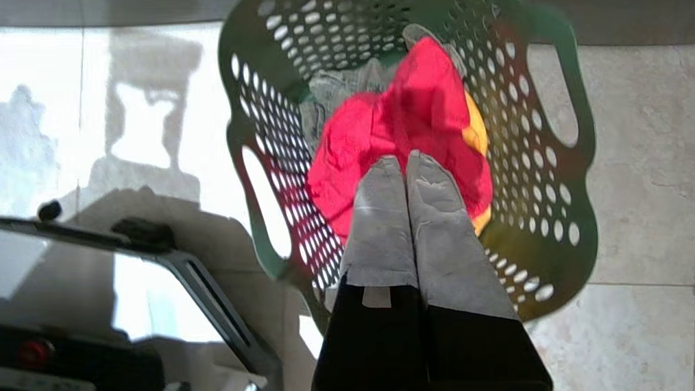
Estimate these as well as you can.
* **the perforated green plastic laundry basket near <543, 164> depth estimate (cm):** 46.4
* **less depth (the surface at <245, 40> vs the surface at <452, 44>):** surface at <245, 40>
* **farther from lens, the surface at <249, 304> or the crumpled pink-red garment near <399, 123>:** surface at <249, 304>
